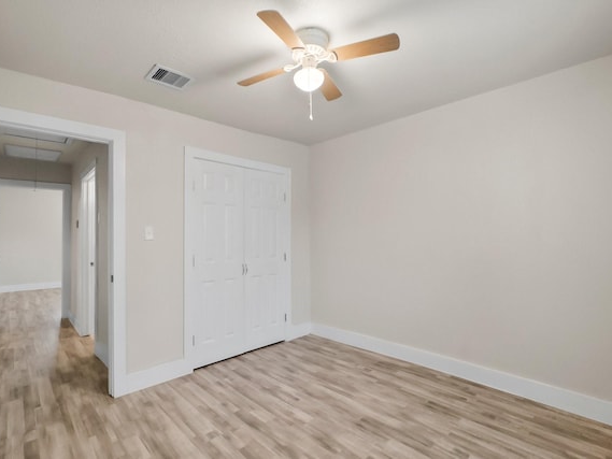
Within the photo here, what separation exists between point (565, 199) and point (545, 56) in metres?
1.03

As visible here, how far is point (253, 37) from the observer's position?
6.30 feet

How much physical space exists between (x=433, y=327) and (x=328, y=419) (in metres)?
1.44

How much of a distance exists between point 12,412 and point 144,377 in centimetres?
90

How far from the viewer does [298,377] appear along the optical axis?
297 centimetres

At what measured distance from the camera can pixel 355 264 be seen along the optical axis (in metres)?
3.85

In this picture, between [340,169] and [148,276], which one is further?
[340,169]

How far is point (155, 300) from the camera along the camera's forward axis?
2873 millimetres

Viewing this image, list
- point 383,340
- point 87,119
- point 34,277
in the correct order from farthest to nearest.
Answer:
point 34,277
point 383,340
point 87,119

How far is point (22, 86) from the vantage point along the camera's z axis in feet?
7.38

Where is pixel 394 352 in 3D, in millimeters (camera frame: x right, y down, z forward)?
(924, 1294, 3448)

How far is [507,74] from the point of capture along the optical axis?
98.6 inches

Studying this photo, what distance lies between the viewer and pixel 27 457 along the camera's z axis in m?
1.85

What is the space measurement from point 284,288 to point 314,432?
6.65 ft

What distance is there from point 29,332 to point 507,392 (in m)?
5.66

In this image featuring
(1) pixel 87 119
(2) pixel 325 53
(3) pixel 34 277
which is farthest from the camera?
(3) pixel 34 277

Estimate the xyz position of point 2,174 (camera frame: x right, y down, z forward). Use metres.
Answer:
(-4.60, -0.83, 4.71)

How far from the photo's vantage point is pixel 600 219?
236 centimetres

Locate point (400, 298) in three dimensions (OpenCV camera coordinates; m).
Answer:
(0.99, 0.72, 3.43)

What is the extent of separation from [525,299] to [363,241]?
1.62 m

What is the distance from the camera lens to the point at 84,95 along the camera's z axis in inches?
98.8

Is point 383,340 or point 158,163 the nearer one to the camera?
point 158,163
